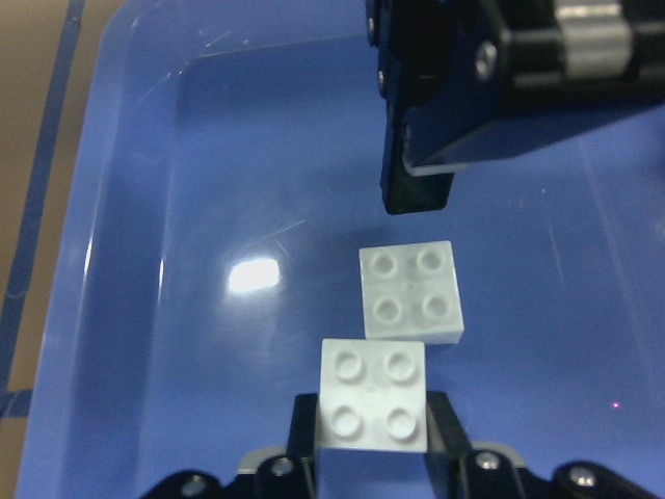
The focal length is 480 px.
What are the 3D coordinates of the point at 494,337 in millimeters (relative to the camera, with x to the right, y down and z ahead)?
(56, 31, 171)

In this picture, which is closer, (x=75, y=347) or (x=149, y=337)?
(x=75, y=347)

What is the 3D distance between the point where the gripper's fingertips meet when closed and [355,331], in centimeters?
3.3

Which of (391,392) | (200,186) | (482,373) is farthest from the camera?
(200,186)

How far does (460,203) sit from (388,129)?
0.069 metres

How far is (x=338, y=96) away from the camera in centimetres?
21.9

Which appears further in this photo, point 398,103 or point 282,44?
point 282,44

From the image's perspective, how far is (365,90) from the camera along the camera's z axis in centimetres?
21.8

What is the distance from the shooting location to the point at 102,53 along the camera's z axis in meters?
0.207

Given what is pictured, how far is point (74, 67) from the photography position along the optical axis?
25.1 centimetres

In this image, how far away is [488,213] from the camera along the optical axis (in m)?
0.189

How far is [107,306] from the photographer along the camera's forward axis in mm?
174

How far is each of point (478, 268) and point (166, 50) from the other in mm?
173

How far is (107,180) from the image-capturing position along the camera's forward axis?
0.604ft

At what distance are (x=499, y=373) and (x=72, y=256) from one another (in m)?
0.155

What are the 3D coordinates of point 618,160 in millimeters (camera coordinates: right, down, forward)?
(112, -35, 190)

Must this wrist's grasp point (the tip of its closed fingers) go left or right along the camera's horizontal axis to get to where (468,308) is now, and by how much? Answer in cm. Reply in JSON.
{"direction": "right", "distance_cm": 3.7}

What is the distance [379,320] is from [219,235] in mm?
82

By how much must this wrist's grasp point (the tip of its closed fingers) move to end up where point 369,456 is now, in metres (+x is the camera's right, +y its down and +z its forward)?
(0.000, 0.012, 0.001)

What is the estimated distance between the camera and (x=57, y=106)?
0.242 m

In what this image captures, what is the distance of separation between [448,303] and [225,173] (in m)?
0.113

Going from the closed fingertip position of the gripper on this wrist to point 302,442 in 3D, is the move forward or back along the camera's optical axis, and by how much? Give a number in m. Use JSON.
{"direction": "back", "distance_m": 0.033}

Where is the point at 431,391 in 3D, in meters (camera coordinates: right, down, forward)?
(0.031, 0.046, 0.156)

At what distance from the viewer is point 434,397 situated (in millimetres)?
153

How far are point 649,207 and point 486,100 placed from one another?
0.153 meters

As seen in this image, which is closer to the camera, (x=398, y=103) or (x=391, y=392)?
(x=398, y=103)

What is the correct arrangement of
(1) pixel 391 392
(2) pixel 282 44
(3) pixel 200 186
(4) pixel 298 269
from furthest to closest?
(2) pixel 282 44 > (3) pixel 200 186 > (4) pixel 298 269 > (1) pixel 391 392
